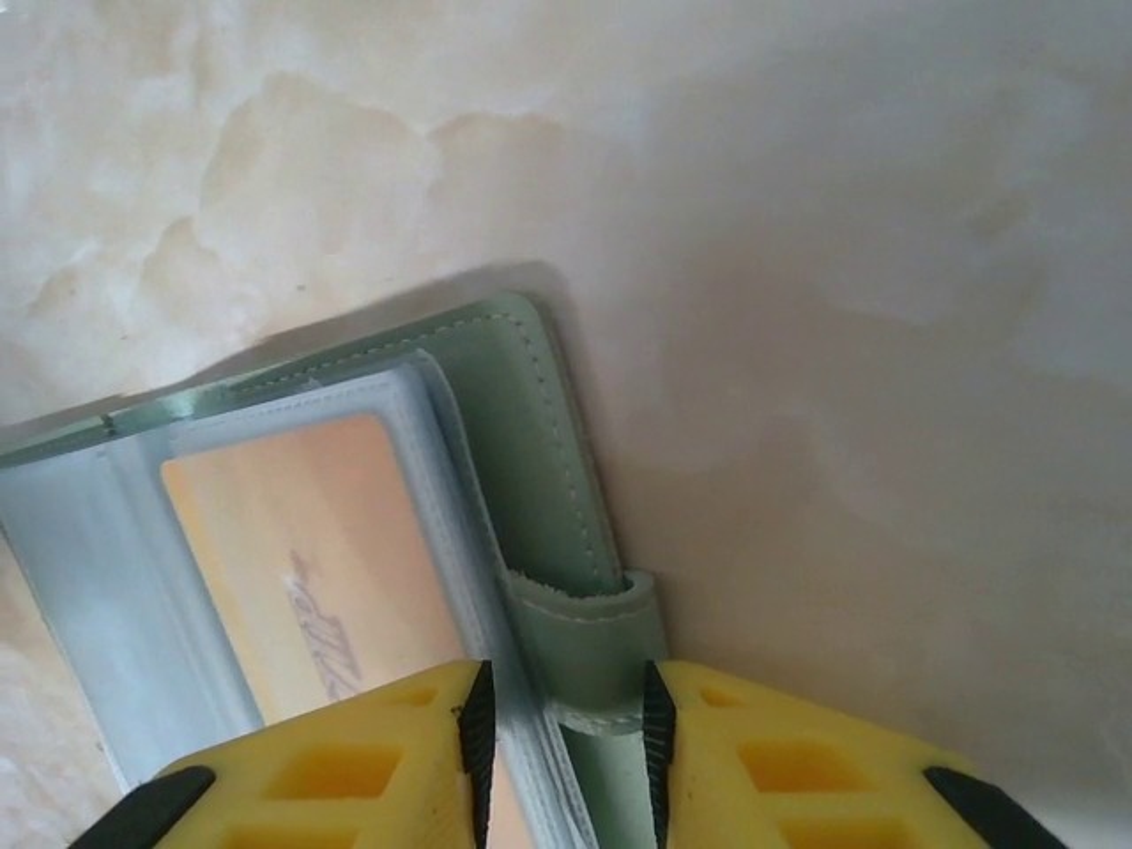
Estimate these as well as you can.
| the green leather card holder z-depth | 0.093 meters |
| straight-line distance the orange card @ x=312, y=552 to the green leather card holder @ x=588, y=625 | 0.048 meters |
